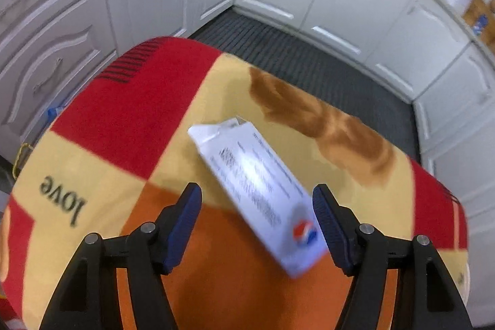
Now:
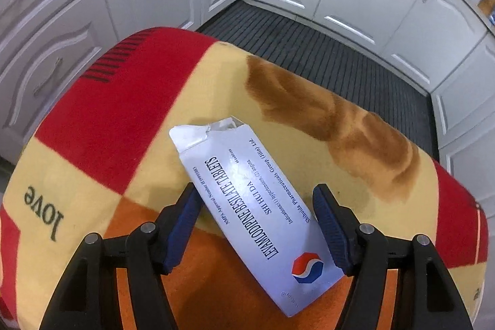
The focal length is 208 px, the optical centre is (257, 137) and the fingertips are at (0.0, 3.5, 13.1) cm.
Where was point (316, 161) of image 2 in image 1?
[307, 153]
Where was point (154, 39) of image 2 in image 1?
[167, 47]
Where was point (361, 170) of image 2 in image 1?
[343, 161]
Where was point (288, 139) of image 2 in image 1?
[284, 135]
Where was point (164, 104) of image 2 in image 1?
[181, 105]
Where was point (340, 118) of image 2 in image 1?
[326, 120]
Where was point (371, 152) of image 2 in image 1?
[352, 147]
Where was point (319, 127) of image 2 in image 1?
[309, 127]
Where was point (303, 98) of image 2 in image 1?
[297, 104]
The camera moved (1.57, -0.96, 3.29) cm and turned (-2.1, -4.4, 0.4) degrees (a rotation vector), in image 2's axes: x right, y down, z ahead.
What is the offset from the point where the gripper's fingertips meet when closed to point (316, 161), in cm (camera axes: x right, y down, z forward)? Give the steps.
Same point in image 1: (307, 153)
Lens distortion: small
With the camera's turn undone = (307, 153) rotated by (2.1, 4.4, -0.4) degrees = (324, 145)
Shift in y = 145 - 161 = -16 px
Pixels from centre = 145 - 137 = 8 px
Depth = (focal length * move down - pixels from centre * move ahead) / shift = (208 * (-0.96) - 8 * 3.29) / (-16) = (-199.68 - 26.32) / (-16) = -226 / (-16) = 14.1 cm
Right of the camera ~ 4.2 cm
Down from the camera ~ 1.7 cm
Offset = (right, down, depth) - fingertips = (4.2, 1.7, 14.1) - (0.0, 3.5, 13.1) = (4.2, -1.8, 1.0) cm
Is that point where the fingertips would close? maybe
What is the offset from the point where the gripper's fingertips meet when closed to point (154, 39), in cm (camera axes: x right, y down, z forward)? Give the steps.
Same point in image 1: (167, 47)
Lens distortion: too large to triangulate
Depth by eye ~ 17.3 cm
Right of the camera ~ -10.3 cm
Down from the camera ~ -9.8 cm
Offset = (right, down, depth) - fingertips = (-10.3, -9.8, 17.3) - (0.0, 3.5, 13.1) = (-10.3, -13.3, 4.2) cm
Is that point where the fingertips would close? no
